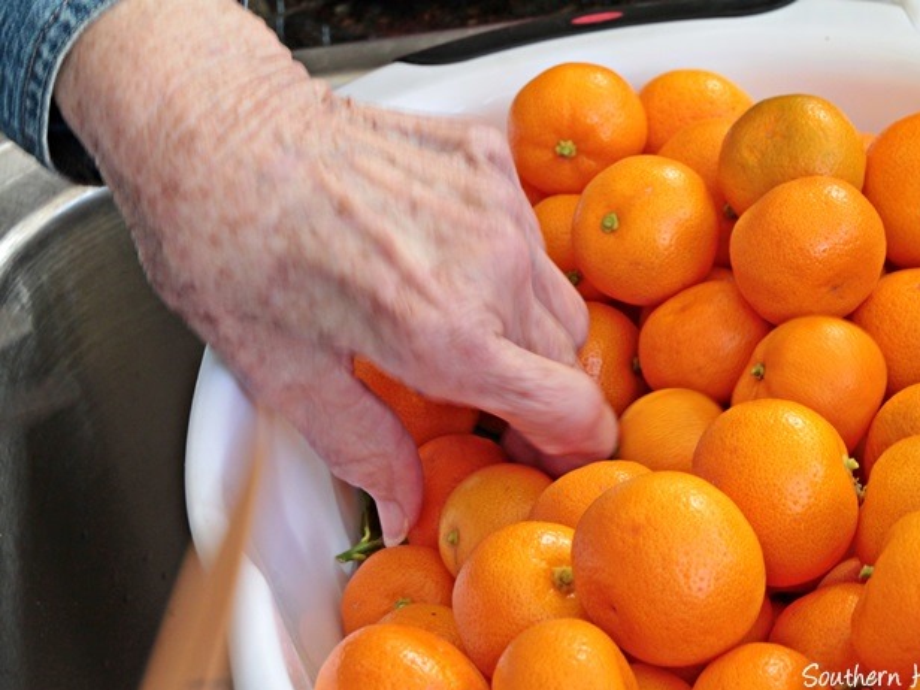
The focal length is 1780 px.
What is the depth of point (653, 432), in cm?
56.8
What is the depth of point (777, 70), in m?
0.695
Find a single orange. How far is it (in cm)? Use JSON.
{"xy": [668, 568], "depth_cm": 46.9}
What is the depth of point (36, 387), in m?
0.670
